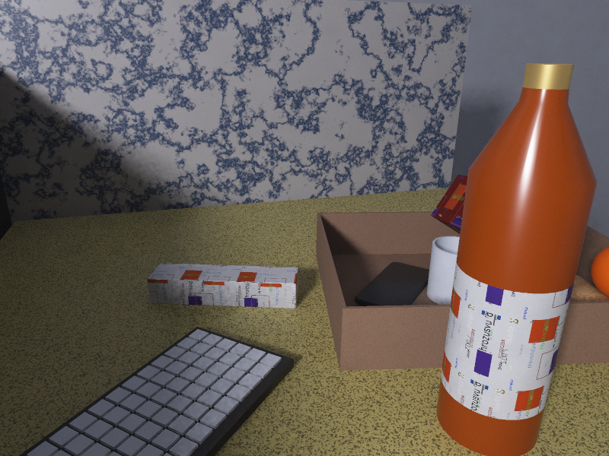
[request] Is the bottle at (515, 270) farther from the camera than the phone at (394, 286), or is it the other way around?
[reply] The phone
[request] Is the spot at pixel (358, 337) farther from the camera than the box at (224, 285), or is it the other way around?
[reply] The box at (224, 285)
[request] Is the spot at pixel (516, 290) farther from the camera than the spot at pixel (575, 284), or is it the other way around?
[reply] The spot at pixel (575, 284)
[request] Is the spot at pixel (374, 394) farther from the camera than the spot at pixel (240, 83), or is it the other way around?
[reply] The spot at pixel (240, 83)
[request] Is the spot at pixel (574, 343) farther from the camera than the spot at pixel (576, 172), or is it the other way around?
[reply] The spot at pixel (574, 343)
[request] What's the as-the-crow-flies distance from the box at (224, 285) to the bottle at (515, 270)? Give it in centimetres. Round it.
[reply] Approx. 38 cm
